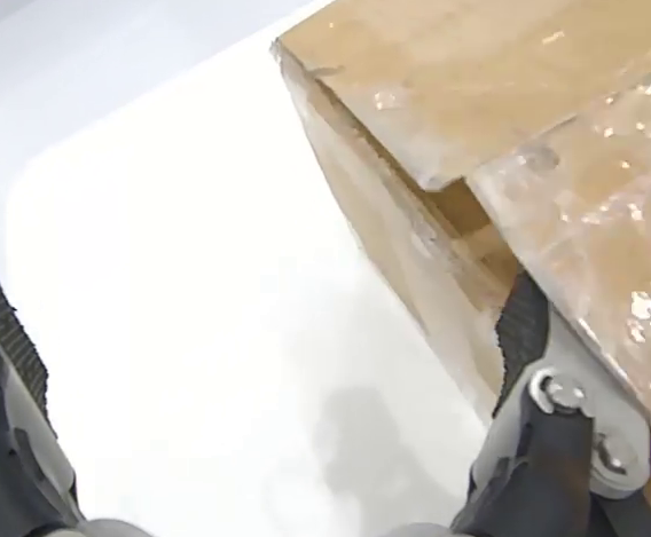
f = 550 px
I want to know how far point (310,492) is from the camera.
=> 11.1 in
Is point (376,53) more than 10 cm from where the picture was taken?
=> yes
